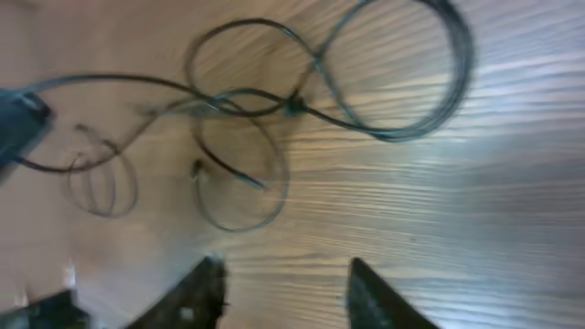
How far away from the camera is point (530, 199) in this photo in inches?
8.27

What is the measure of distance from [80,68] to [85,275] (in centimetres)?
52.3

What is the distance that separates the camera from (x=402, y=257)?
0.270 m

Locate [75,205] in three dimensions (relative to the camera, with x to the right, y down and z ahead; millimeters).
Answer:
(-552, 109, 756)

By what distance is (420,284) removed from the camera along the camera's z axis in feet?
0.860

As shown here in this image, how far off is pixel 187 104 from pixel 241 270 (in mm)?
248

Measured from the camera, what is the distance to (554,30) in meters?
0.194

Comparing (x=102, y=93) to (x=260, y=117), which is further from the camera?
(x=102, y=93)

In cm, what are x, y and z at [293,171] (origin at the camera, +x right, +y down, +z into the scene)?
(0.4, 0.9, 33.2)

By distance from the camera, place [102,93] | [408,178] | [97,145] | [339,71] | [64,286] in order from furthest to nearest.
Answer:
[64,286] → [97,145] → [102,93] → [339,71] → [408,178]

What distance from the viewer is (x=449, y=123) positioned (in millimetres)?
236

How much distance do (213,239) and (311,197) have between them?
0.189 m

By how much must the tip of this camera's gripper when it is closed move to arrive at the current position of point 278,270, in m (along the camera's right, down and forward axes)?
(-0.014, 0.097, 0.267)

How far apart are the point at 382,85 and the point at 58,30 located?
812mm

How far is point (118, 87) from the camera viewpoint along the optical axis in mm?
555

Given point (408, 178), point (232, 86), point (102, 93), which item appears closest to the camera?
point (408, 178)

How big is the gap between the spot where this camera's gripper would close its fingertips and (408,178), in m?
0.196

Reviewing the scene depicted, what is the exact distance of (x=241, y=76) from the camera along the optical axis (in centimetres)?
36.5

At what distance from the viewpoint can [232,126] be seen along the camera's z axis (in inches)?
15.05

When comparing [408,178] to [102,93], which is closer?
[408,178]

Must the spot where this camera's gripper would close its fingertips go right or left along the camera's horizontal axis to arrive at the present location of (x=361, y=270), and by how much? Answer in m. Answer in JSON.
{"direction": "right", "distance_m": 0.020}

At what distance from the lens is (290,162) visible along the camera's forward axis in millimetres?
334

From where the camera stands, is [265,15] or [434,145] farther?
[265,15]

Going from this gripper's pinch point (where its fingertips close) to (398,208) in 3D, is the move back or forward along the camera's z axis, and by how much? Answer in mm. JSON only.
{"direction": "forward", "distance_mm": 172}

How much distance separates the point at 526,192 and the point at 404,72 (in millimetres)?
129

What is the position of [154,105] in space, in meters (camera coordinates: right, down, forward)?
(-0.224, -0.095, 0.488)

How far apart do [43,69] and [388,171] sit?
96.1 cm
